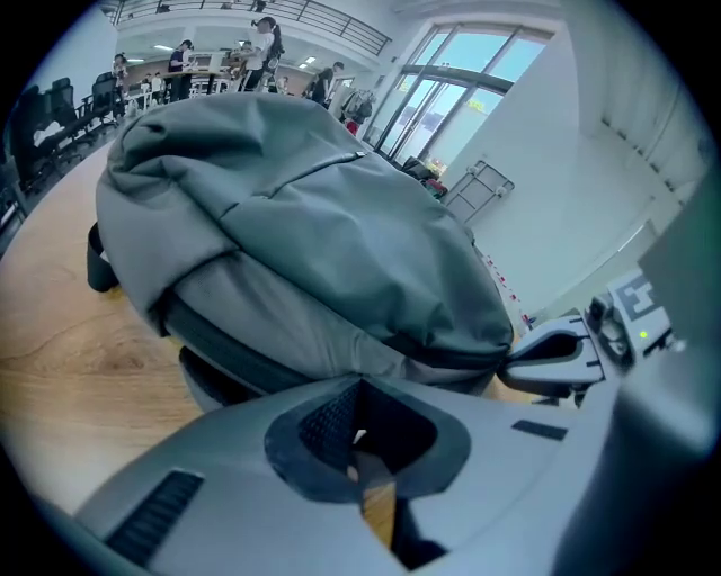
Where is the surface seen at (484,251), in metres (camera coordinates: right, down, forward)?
(1.669, -0.522, 1.924)

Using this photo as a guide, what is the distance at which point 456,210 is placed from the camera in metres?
2.14

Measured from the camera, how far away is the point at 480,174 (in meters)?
1.79

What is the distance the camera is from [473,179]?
1877 millimetres

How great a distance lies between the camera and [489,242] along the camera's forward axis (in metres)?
1.86

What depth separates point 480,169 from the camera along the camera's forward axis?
177.7 cm

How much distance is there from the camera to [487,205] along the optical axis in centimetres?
181.1

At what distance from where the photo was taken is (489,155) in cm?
163.0

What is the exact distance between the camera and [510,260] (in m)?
1.68

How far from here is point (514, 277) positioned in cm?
165.7

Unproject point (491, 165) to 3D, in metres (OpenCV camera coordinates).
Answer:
(1.803, -1.700, 1.646)
